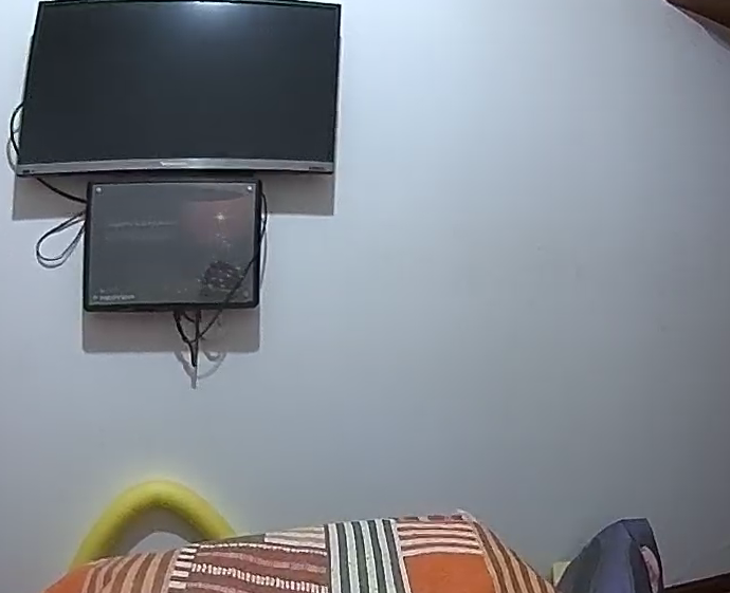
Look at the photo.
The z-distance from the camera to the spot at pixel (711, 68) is 1.87m.
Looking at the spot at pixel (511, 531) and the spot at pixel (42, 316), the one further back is the spot at pixel (511, 531).
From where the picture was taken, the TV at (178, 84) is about 1.39m away.
